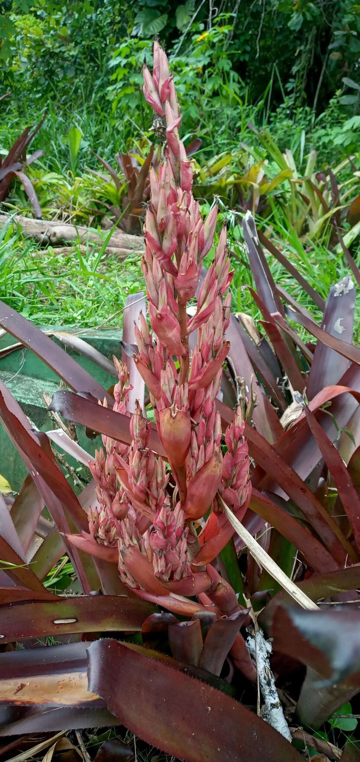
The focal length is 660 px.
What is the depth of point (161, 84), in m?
0.539
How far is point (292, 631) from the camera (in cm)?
69.8
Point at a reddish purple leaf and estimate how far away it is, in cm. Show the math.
Location: (295, 490)
Opposite edges: (218, 402), (352, 556)
Apparent size = sqrt((352 - 218)^2 + (556 - 402)^2) = 204 px
True size ≈ 26.5 cm
Depth = focal length * true size / apparent size = 660 * 26.5 / 204 = 85.7 cm
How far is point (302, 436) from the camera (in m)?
0.963
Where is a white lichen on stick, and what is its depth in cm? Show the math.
Location: (268, 683)
Opposite edges: (254, 632), (289, 740)
Apparent size = sqrt((289 - 254)^2 + (740 - 632)^2) = 114 px
True size ≈ 12.8 cm
Depth = focal length * true size / apparent size = 660 * 12.8 / 114 = 74.1 cm
